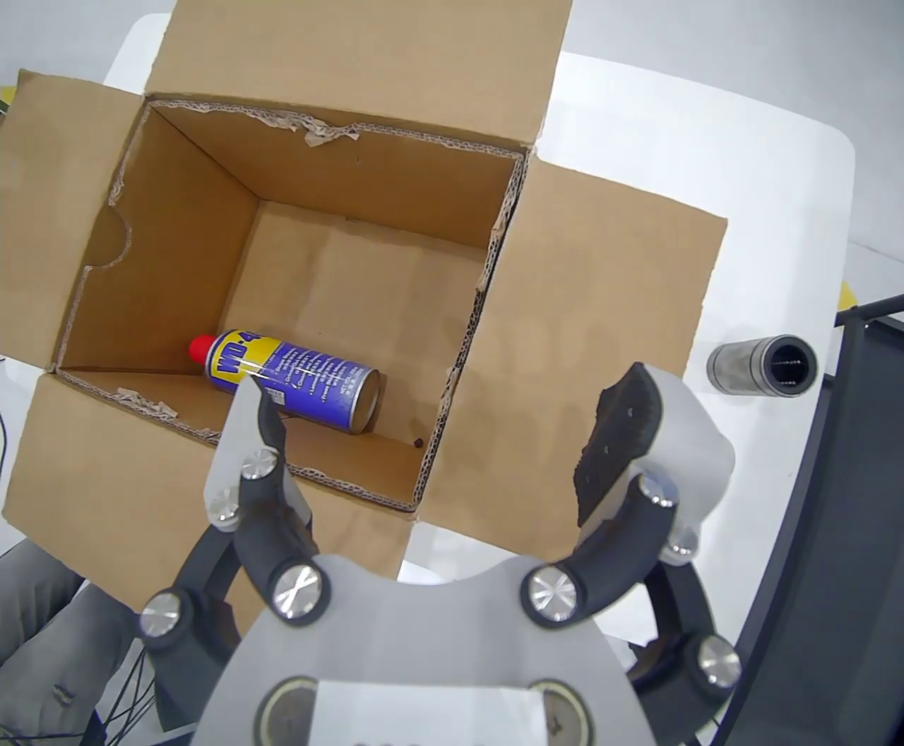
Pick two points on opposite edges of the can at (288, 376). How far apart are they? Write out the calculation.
Actual size ≈ 19.8 cm
Opposite edges: (191, 343), (375, 405)
Apparent size = √((375 − 191)² + (405 − 343)²) = 194 px
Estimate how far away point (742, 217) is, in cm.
33.3
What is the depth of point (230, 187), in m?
0.34
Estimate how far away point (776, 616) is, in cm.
44.8
